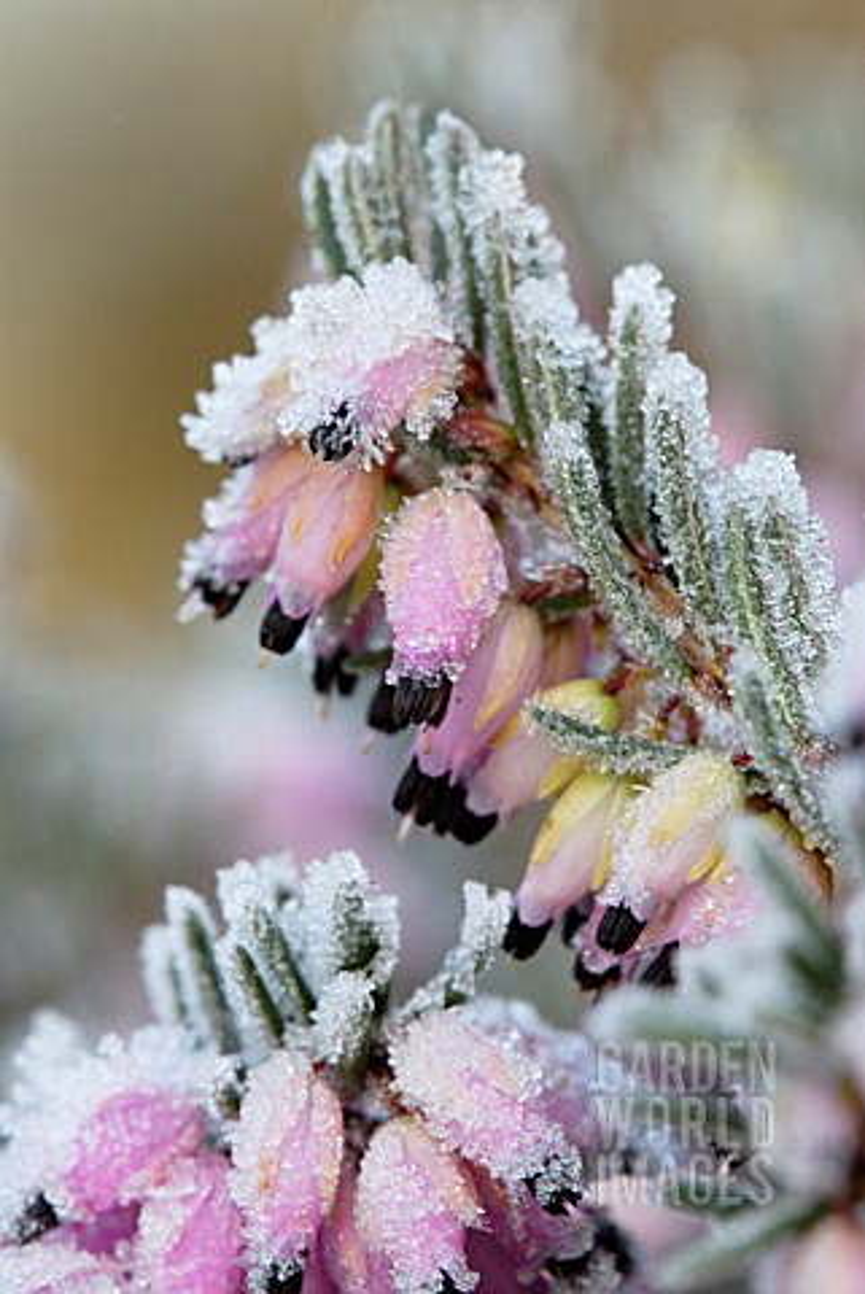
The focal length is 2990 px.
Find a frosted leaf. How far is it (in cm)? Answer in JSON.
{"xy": [685, 483], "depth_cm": 8.7}
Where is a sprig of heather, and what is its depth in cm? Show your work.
Position in the image: (524, 548)
Opposite edges: (313, 152), (734, 920)
Span in the image = sqrt((734 - 313)^2 + (920 - 152)^2) = 876 px
True span ≈ 2.6 cm
Depth = focal length * true span / span in the image = 2990 * 2.6 / 876 = 8.9 cm
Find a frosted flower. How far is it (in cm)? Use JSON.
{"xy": [472, 726], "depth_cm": 9.0}
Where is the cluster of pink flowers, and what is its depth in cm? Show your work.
Position in the image: (459, 615)
Opposite edges: (260, 324), (669, 982)
Span in the image = sqrt((669 - 260)^2 + (982 - 324)^2) = 775 px
True span ≈ 2.3 cm
Depth = focal length * true span / span in the image = 2990 * 2.3 / 775 = 8.9 cm
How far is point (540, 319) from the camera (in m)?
0.09
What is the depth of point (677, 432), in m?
0.09
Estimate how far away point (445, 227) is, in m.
0.10
